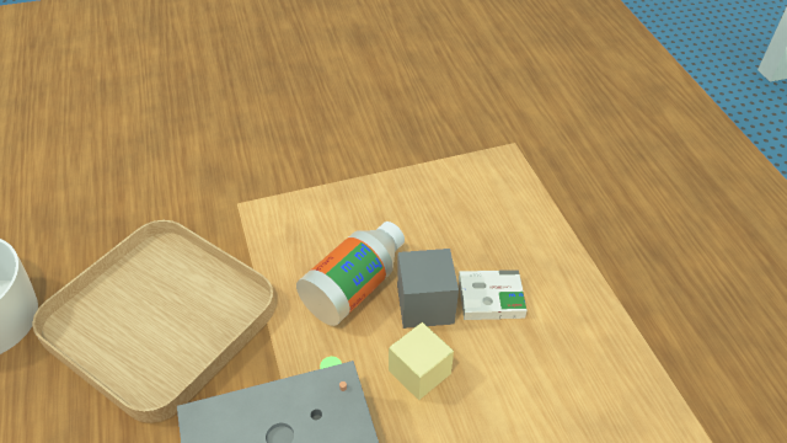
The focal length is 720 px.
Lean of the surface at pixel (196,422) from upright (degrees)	90 degrees
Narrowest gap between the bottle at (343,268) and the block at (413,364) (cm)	6 centimeters
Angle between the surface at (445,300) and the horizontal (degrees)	90 degrees
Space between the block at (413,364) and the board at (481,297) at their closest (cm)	5 centimeters
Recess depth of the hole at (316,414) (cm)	1 centimeter
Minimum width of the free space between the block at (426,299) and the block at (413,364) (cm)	2 centimeters
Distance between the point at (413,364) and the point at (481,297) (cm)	12 centimeters
